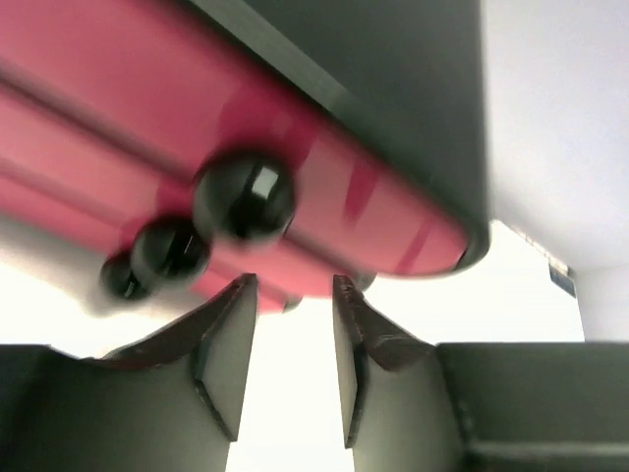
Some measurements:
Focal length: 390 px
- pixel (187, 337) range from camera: 8.5 centimeters
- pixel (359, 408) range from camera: 9.2 centimeters
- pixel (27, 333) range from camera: 19.1 centimeters
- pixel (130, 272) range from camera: 19.1 centimeters
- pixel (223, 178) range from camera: 11.2 centimeters
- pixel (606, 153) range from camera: 47.2 centimeters
